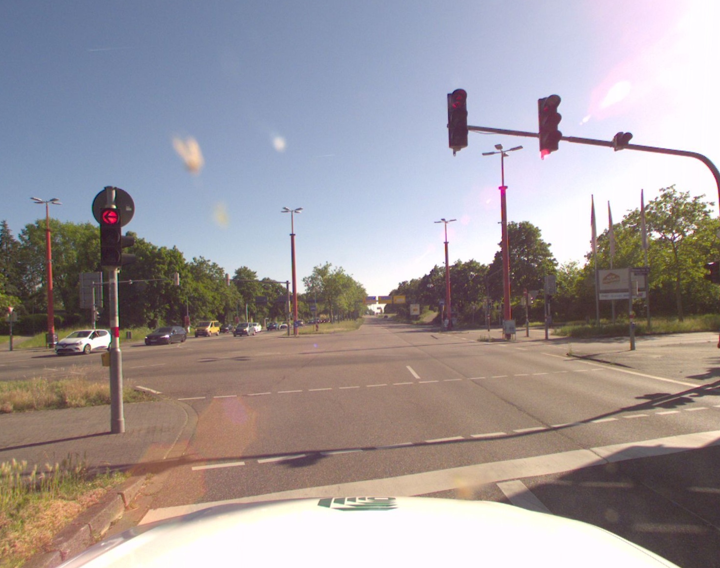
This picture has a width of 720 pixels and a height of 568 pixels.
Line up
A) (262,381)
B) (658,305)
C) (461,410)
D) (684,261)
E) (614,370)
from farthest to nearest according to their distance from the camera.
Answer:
(658,305) → (684,261) → (614,370) → (262,381) → (461,410)

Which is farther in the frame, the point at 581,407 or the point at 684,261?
the point at 684,261

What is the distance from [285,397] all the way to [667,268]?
37.1 metres

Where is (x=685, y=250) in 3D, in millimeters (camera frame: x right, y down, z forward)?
(24114, -2351, 36114)

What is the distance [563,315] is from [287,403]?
208 ft

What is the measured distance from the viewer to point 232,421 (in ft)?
23.7

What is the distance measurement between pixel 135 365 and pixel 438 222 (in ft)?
143

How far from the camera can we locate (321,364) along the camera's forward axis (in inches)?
649

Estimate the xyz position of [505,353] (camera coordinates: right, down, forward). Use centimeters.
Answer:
(588, 282, 1922)

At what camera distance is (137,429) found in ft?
22.3

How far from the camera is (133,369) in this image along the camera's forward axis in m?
16.0

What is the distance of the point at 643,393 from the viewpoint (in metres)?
9.47

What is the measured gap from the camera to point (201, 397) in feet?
32.0

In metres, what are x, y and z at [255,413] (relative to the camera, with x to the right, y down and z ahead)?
(-1.77, 2.16, 7.90)

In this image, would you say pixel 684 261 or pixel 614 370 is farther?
pixel 684 261

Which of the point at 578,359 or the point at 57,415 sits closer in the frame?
the point at 57,415

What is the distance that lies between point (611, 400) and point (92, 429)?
8.75 metres

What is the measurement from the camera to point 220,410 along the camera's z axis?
8.25 m

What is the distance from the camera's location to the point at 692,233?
38.8 m

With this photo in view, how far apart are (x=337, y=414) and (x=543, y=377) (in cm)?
664

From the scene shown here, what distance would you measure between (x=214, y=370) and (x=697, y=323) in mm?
33371

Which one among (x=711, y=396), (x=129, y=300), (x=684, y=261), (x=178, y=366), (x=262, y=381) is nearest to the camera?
(x=711, y=396)

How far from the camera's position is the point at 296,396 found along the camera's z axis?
9.69 metres
